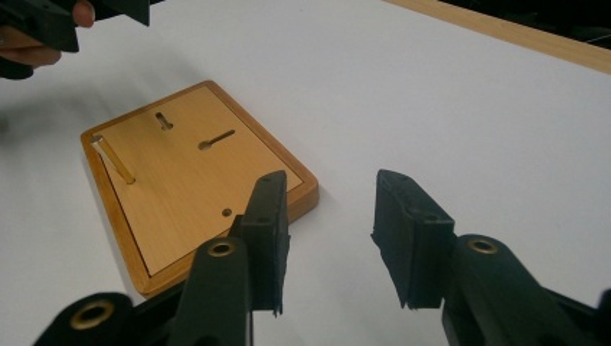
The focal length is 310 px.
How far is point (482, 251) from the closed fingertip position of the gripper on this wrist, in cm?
5.5

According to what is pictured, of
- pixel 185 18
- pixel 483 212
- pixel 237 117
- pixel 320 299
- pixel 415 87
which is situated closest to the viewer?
pixel 320 299

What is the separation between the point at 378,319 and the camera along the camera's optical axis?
0.533 ft

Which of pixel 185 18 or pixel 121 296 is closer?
pixel 121 296

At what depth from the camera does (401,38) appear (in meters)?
0.357

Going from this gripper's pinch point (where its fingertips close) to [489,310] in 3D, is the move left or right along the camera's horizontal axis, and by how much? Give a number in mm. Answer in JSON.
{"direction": "right", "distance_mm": 22}

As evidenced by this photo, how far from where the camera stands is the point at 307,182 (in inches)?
7.88

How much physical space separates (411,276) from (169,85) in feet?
1.068

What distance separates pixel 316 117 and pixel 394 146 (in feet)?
0.238

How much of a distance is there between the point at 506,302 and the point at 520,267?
0.012 meters

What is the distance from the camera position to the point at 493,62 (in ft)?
1.018

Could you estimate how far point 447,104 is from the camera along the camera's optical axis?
274mm

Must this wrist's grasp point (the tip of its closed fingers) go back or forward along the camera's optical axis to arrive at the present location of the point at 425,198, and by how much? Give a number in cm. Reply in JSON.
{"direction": "back", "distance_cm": 3.0}

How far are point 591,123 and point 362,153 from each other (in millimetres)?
184

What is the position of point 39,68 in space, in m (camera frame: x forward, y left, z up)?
(0.375, 0.320, 0.127)

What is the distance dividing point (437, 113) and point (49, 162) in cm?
33.3

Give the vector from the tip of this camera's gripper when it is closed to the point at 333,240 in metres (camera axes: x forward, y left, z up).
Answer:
(0.082, -0.009, -0.033)

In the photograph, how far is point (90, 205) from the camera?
0.750 feet

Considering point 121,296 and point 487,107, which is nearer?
point 121,296

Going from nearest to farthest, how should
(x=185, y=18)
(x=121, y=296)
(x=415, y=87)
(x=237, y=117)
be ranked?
1. (x=121, y=296)
2. (x=237, y=117)
3. (x=415, y=87)
4. (x=185, y=18)

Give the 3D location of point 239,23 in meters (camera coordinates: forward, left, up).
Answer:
(0.418, 0.086, 0.201)

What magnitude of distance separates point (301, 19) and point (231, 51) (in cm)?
11.1

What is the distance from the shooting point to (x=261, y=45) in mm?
372

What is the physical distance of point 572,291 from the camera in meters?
0.164

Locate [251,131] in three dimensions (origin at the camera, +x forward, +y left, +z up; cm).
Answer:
(24.0, 4.0, 3.2)

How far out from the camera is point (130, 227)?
0.190 meters

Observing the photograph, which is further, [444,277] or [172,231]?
[172,231]
